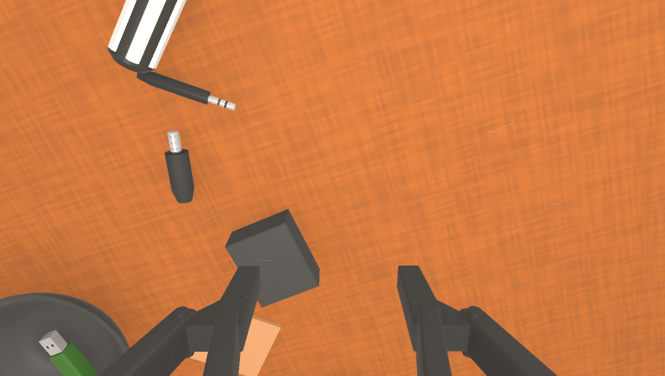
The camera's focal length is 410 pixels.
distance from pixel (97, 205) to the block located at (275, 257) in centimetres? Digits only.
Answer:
10.4
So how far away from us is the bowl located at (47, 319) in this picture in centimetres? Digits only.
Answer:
25.4
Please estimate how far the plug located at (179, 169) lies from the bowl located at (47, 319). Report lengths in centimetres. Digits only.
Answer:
13.8
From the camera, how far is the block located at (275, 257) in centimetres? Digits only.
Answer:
22.3
